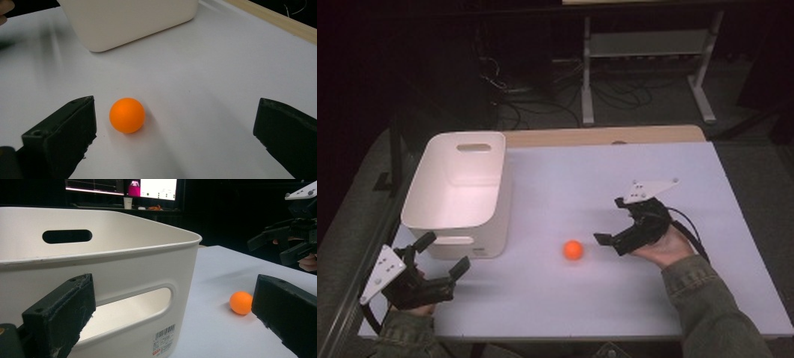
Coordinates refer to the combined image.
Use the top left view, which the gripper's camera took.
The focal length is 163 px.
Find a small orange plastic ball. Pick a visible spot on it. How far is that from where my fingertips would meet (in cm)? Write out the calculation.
Where the fingertips would meet: pixel (171, 98), depth ≈ 11.2 cm
Small orange plastic ball: pixel (127, 115), depth ≈ 17.2 cm
Ahead = object depth − fingertip depth = 17.2 − 11.2 = 6.0 cm
Right of the fingertips ≈ -4.1 cm
Down from the fingertips ≈ 2.1 cm
Total distance = √(ahead² + right² + down²) = √(6.0² + (-4.1)² + 2.1²) = 7.6 cm
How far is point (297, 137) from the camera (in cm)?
6.3
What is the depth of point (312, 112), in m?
0.20
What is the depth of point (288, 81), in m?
0.23
